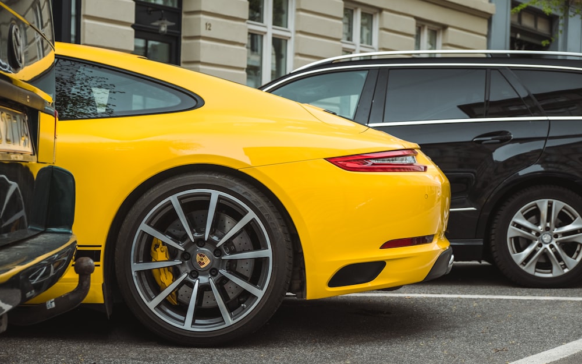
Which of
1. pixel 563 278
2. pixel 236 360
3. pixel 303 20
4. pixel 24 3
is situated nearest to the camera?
pixel 24 3

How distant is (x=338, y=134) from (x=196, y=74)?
795 millimetres

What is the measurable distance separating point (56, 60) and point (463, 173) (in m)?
3.04

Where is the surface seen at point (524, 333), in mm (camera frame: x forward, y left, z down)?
(4164, -1207, 782)

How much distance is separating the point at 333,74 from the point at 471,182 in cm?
134

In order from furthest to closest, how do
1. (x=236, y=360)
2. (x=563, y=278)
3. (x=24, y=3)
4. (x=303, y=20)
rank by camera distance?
1. (x=303, y=20)
2. (x=563, y=278)
3. (x=236, y=360)
4. (x=24, y=3)

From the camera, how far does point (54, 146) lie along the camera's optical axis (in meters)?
3.21

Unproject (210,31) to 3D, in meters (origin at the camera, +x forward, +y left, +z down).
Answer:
(13.60, 1.36, -2.54)

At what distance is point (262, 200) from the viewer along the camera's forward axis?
3.67 metres

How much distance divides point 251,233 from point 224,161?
0.37 meters

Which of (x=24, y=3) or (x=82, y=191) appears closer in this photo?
(x=24, y=3)

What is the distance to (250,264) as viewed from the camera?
3.73 m

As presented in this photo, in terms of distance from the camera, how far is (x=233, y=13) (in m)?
14.0

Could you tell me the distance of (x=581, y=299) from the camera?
5383mm

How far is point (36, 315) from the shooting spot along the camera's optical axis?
2973mm

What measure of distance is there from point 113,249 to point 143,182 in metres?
0.35

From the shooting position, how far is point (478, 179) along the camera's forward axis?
5793 mm

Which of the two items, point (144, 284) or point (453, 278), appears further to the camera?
point (453, 278)

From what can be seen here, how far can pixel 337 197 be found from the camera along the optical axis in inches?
145

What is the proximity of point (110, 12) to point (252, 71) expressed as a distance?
3.63 metres

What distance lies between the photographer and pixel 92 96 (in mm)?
3904

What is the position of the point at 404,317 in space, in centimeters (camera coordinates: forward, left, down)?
(458, -65, 77)

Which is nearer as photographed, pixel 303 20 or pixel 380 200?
pixel 380 200
